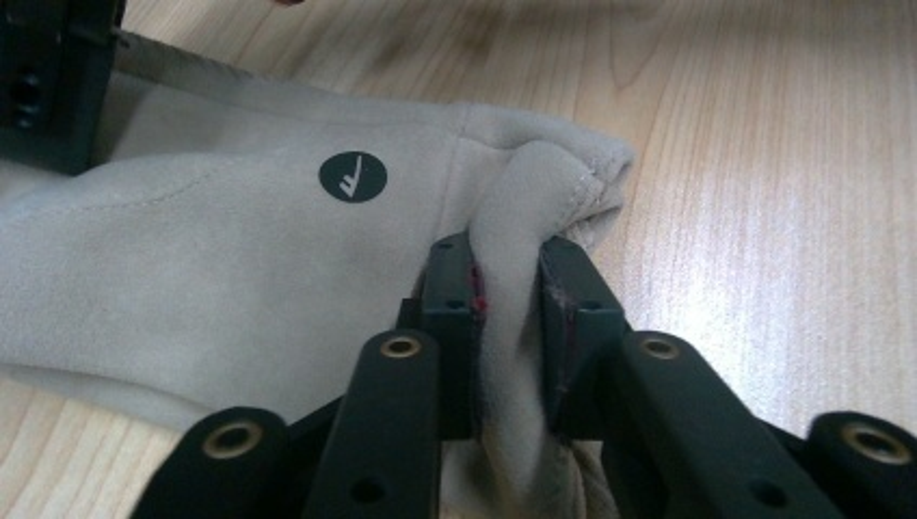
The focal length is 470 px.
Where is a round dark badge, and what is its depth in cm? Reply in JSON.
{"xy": [351, 174], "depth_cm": 11.1}
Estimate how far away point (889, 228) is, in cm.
11.6
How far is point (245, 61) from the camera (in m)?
0.161
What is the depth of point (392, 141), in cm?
12.0
